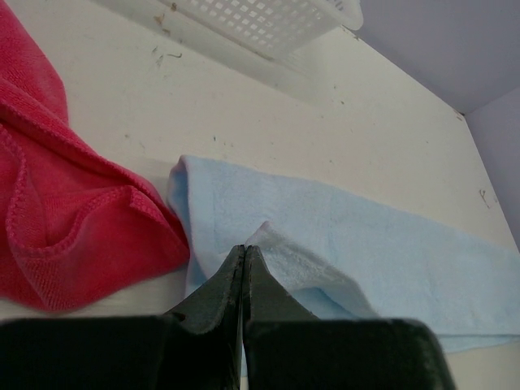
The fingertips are 9 cm off the work surface.
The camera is 21 cm above the work surface.
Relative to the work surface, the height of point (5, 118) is 4 cm.
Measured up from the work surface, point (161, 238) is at 2 cm.
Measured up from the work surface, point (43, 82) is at 2 cm.
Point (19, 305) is 0 cm above the work surface.
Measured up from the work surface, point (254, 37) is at 2 cm.
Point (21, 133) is 3 cm above the work surface.
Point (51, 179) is 2 cm above the work surface.
